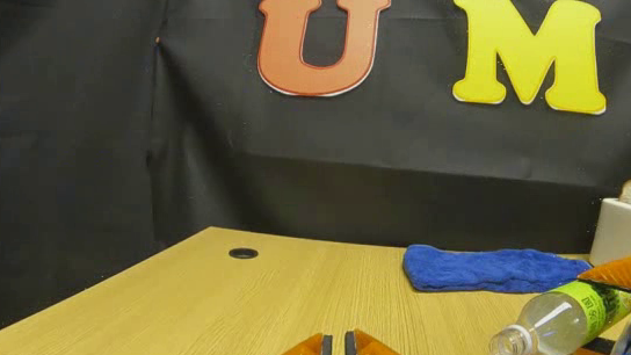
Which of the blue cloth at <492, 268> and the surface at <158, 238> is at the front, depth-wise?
The blue cloth at <492, 268>.
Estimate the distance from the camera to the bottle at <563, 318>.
18.0 centimetres.
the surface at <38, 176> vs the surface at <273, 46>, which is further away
The surface at <273, 46>.
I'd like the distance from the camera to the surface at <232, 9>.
86.3 centimetres.
